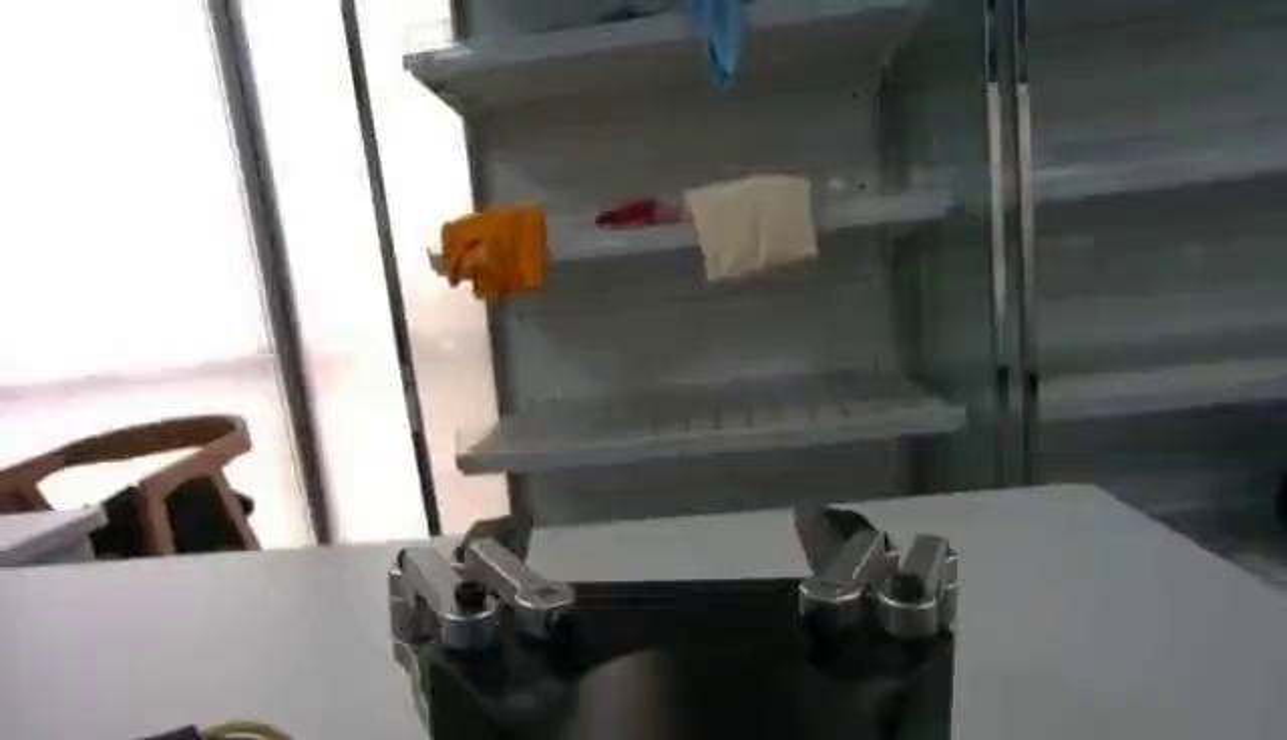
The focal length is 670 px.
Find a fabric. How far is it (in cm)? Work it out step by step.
Position in the image: (753, 214)
Edges: (698, 235), (811, 215)
Size in pixels = √((811 − 698)² + (235 − 215)²) = 115 px
Real size ≈ 18.8 cm
Depth = focal length × real size ÷ size in pixels = 670 × 18.8 ÷ 115 = 109.5 cm
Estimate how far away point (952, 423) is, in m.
1.135
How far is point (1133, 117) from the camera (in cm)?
136.6
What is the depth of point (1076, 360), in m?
1.427
